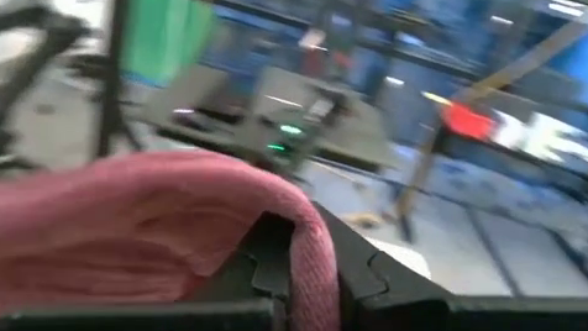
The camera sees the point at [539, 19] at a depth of 10.9 feet.
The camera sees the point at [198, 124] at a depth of 3.9 feet.
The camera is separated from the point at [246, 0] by 10.6 feet.
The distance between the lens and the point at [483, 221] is 10.6 feet.
